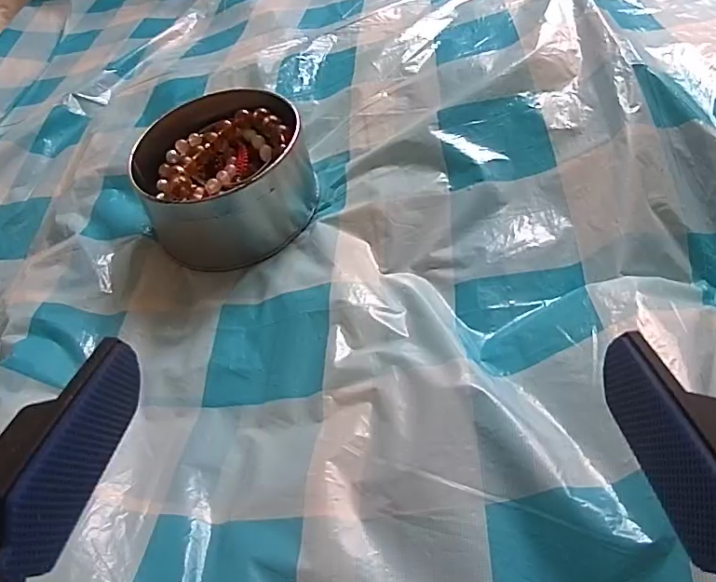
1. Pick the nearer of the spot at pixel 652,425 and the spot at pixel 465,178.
spot at pixel 652,425
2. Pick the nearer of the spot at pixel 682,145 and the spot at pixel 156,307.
spot at pixel 682,145
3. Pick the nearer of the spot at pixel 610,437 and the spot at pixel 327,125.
spot at pixel 610,437
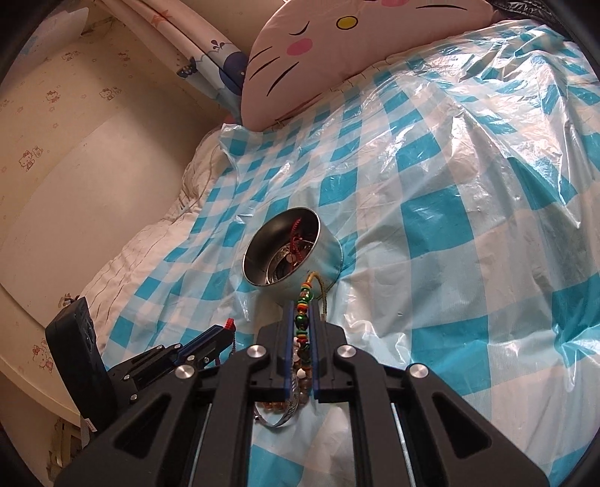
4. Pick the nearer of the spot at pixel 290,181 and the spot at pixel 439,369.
spot at pixel 439,369
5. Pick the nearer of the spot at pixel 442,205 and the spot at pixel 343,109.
spot at pixel 442,205
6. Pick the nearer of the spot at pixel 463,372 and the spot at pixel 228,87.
spot at pixel 463,372
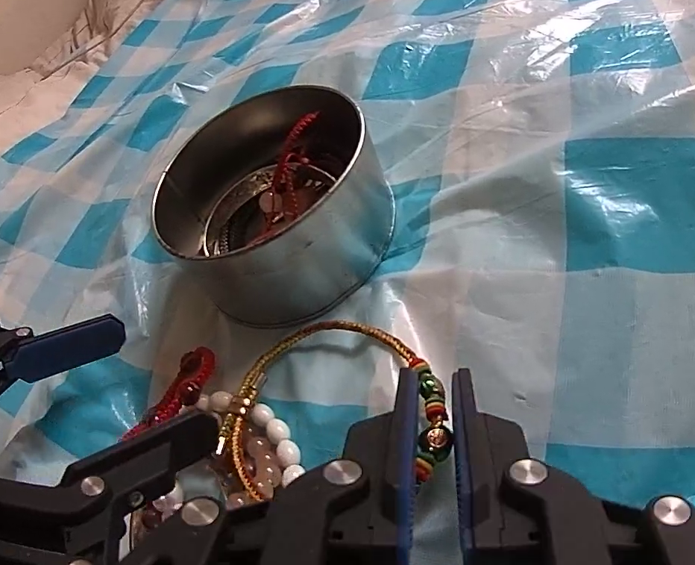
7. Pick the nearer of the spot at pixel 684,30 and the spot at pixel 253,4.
spot at pixel 684,30
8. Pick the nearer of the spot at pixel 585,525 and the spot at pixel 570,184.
spot at pixel 585,525
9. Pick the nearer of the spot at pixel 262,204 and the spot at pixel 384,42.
spot at pixel 262,204
